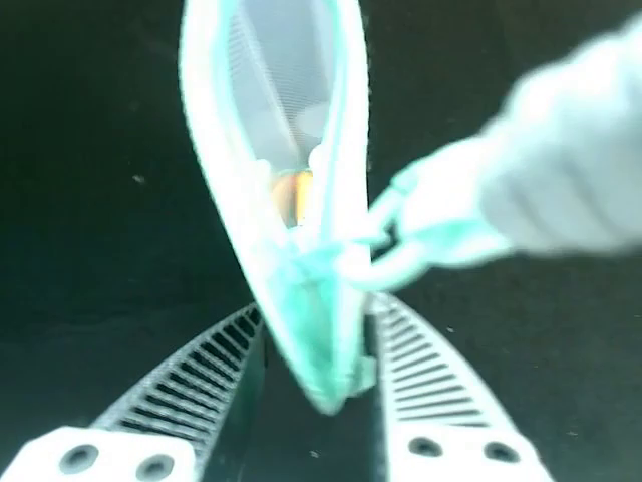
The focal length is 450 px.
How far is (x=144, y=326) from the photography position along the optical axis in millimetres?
279

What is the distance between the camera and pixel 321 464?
26.4 cm

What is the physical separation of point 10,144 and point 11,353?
14.3 cm

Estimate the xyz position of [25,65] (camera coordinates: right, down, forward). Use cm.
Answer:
(-21.9, -12.7, 33.5)

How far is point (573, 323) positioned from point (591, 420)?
6.1 cm

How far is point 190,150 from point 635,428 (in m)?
0.35

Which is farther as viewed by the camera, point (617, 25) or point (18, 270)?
point (617, 25)

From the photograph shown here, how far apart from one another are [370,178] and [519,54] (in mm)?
182

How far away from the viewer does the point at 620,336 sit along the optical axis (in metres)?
0.31

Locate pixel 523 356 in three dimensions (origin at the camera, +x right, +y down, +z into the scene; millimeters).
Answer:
(132, 78, 297)

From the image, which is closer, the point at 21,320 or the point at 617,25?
the point at 21,320

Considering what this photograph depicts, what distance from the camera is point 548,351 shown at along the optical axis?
300 mm

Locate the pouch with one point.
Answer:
(292, 151)

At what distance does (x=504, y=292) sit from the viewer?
312 mm

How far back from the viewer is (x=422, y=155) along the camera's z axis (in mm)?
344

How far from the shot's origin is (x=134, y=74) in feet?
1.12

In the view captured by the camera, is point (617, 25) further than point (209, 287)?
Yes

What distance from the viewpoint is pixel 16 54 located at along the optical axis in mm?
337
